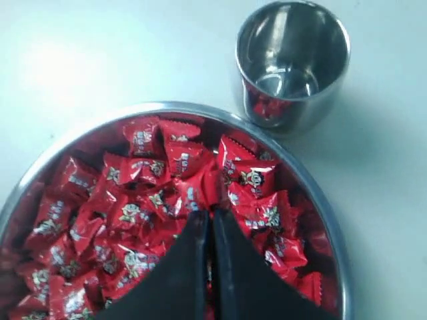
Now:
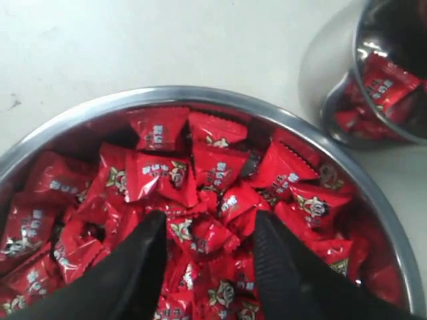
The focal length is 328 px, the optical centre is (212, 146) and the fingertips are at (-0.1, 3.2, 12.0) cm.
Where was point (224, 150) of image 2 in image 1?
[184, 143]
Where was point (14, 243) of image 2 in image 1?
[43, 223]
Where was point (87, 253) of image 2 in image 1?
[93, 227]
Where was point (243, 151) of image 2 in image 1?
[198, 143]
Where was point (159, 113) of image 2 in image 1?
[139, 122]
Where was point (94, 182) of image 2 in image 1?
[99, 180]
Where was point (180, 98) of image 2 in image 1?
[151, 110]
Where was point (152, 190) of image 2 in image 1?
[137, 176]
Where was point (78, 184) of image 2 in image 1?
[88, 180]
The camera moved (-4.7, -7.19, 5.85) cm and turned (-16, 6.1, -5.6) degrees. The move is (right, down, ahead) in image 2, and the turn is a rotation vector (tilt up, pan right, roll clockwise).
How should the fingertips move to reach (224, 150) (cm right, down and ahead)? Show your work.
Match in image 1: (184, 143)
Lens distortion: small
Without the rotation = (184, 143) rotated by (16, -6.1, 5.6) degrees = (151, 43)
Disparity in y = 43 - 150 = -107 px
Pixels from centre = 43 - 146 = -103 px
Depth = (focal length * move down - pixels from centre * move ahead) / disparity = (328 * (-7.19) - (-103) * 5.85) / (-107) = (-2358.32 - (-602.55)) / (-107) = -1755.77 / (-107) = 16.4 cm
Right of the camera = (x - centre x) * depth / focal length = (224 - 212) * 16.4 / 328 = 0.6 cm
Down from the camera = (y - centre y) * depth / focal length = (150 - 146) * 16.4 / 328 = 0.2 cm
From the fingertips = (right, down, depth) - fingertips = (0.6, 0.2, 16.4) - (-0.1, 3.2, 12.0) = (0.7, -3.0, 4.4) cm
Between the fingers? no
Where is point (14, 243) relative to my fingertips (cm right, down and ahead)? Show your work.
Match in image 1: (43, 223)
Lens distortion: small
Without the rotation = (43, 223) rotated by (16, -6.1, 5.6) degrees = (-3, 113)
Disparity in y = 113 - 243 = -130 px
Pixels from centre = 113 - 146 = -33 px
Depth = (focal length * move down - pixels from centre * move ahead) / disparity = (328 * (-7.19) - (-33) * 5.85) / (-130) = (-2358.32 - (-193.05)) / (-130) = -2165.27 / (-130) = 16.7 cm
Right of the camera = (x - centre x) * depth / focal length = (14 - 212) * 16.7 / 328 = -10.1 cm
Down from the camera = (y - centre y) * depth / focal length = (243 - 146) * 16.7 / 328 = 4.9 cm
From the fingertips = (right, down, depth) - fingertips = (-10.1, 4.9, 16.7) - (-0.1, 3.2, 12.0) = (-10.0, 1.7, 4.7) cm
Between the fingers? no
